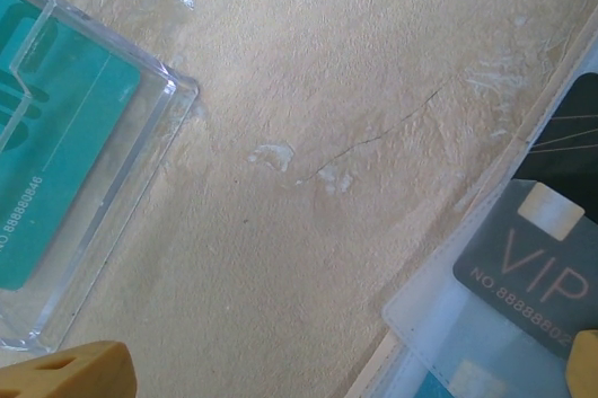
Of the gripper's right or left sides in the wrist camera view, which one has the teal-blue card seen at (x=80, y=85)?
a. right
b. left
b
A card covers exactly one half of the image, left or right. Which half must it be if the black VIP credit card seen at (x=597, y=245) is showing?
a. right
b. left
b
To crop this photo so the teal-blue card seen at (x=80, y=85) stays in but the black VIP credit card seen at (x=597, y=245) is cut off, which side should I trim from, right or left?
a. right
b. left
a
